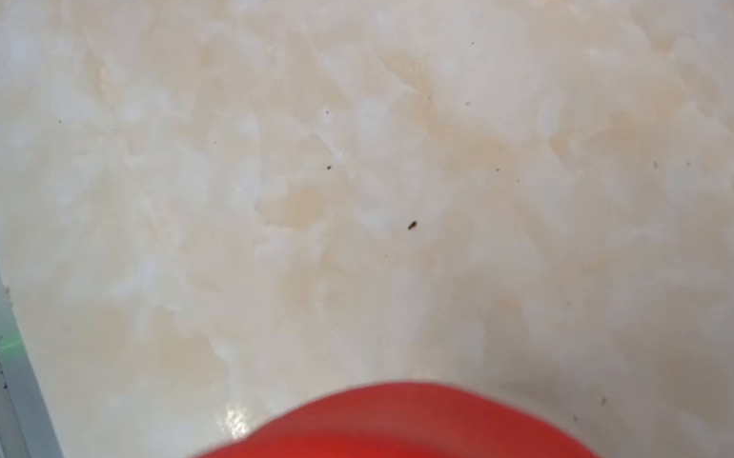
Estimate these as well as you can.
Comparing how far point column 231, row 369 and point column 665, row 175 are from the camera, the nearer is point column 665, row 175.
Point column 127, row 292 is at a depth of 22.3 centimetres.
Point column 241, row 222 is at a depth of 21.5 centimetres.
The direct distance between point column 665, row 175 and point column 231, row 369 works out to 13.9 centimetres.
